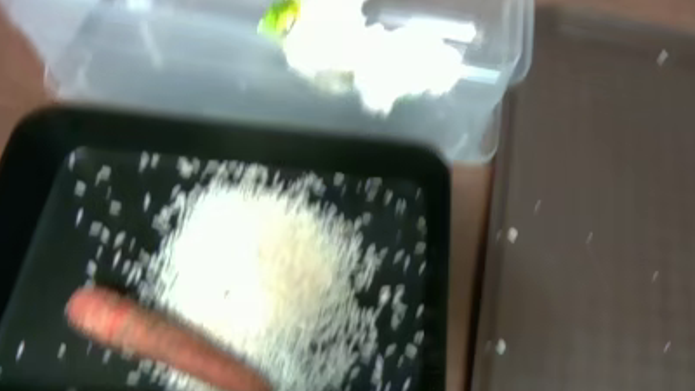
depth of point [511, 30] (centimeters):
35.5
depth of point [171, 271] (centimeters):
37.2
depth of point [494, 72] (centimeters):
31.6
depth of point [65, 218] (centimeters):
39.0
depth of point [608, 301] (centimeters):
36.2
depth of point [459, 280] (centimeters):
37.1
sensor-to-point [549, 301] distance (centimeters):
36.3
